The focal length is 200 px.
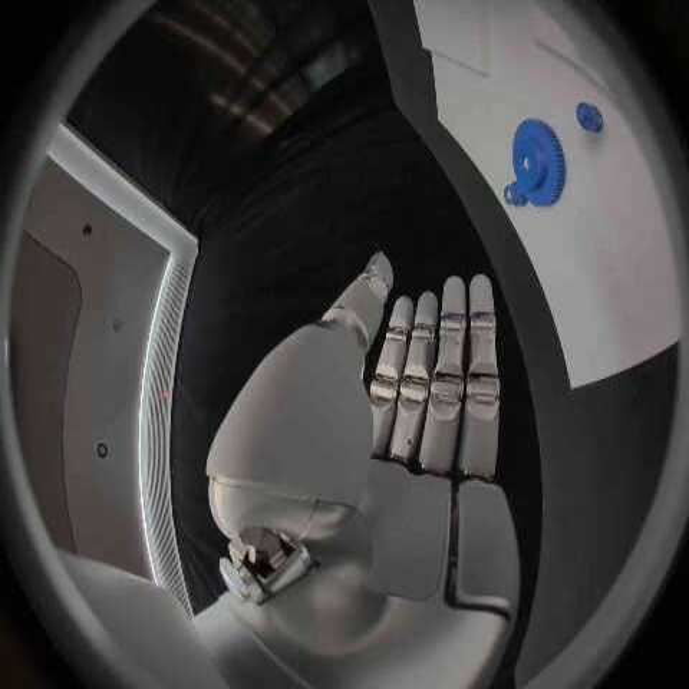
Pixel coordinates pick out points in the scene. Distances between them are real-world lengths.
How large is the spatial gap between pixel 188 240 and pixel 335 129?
177.5 centimetres

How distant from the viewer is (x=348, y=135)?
2.994ft

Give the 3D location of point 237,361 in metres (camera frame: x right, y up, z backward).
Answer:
(-0.612, -0.067, -0.998)

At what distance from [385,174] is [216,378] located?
4.305ft

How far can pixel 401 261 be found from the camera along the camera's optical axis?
67.7cm

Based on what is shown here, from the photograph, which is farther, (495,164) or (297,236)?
(297,236)

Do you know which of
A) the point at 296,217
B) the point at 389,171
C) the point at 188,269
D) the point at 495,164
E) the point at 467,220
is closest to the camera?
the point at 495,164

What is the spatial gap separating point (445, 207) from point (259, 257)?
3.262 feet

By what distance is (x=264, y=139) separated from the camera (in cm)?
96.0

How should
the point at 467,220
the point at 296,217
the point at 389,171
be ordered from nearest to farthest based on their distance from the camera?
1. the point at 467,220
2. the point at 389,171
3. the point at 296,217

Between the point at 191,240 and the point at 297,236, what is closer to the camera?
the point at 297,236

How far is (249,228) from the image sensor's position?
117.9 cm

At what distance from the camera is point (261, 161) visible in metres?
1.087

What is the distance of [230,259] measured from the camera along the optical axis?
123.0 centimetres

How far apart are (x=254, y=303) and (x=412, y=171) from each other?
3.099 ft

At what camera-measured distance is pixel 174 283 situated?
148.0cm

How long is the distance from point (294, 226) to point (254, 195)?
0.646m

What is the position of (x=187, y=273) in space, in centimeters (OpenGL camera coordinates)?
(-165.0, 59.8, -158.1)

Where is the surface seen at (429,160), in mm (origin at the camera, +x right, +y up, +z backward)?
(362, 655, -677)

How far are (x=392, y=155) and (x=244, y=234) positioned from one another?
40.78 inches

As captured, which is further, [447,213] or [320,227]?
[320,227]

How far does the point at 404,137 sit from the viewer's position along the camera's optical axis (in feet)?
2.457

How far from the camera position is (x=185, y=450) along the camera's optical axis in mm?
1174
